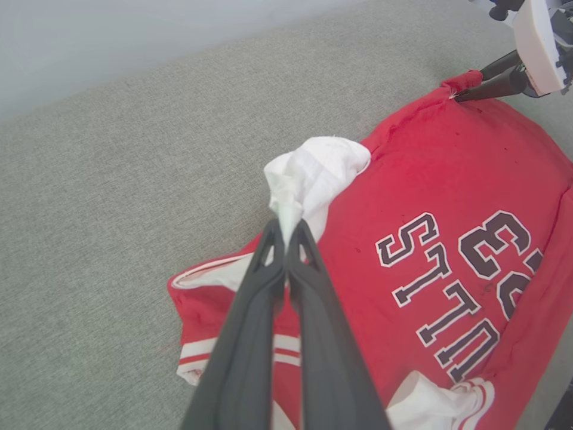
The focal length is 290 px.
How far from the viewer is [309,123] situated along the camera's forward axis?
0.972 ft

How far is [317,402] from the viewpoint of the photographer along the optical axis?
0.182ft

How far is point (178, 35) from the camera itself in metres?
0.475

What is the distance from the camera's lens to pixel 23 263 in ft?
0.693

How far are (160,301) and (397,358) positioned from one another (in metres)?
0.172

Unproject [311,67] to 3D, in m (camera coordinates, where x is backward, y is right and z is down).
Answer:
(-0.345, 0.030, -0.178)

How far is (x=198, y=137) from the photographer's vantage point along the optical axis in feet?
0.908

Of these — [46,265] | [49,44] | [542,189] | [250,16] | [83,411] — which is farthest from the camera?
[250,16]

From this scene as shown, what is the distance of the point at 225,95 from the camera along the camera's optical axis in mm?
310

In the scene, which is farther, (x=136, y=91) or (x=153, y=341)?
(x=136, y=91)

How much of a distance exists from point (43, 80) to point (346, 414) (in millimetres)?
552

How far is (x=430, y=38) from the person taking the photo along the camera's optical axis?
40.6 cm

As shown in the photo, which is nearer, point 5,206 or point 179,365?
point 179,365

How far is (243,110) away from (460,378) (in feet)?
0.984

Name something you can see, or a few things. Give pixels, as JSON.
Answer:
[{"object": "sleeve", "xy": [311, 172]}]

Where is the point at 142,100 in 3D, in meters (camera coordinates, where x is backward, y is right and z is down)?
(-0.300, -0.147, -0.117)

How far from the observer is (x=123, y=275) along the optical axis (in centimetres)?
21.2

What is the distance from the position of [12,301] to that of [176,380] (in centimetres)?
12.4
